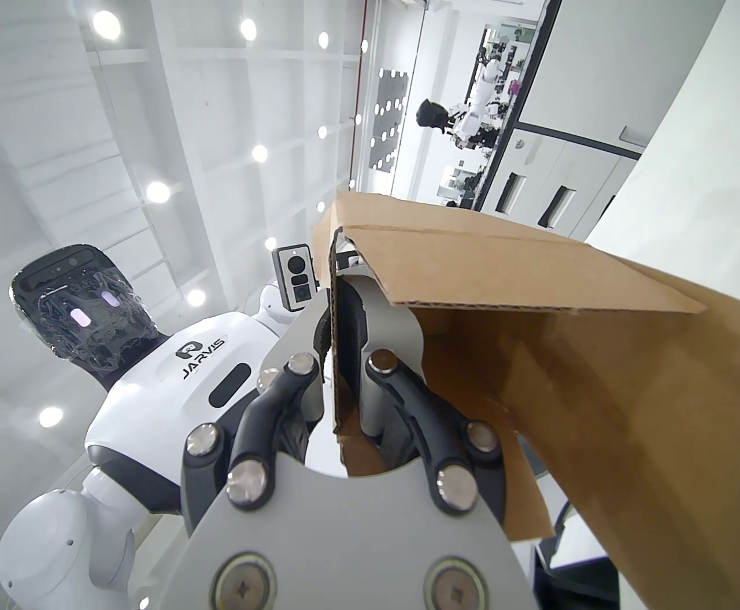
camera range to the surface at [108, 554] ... 27cm
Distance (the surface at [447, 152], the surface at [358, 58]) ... 279cm
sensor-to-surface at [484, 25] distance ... 496cm
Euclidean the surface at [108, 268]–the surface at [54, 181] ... 285cm
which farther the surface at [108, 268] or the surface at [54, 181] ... The surface at [54, 181]
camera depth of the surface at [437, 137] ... 643cm
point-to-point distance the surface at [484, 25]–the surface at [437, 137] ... 217cm
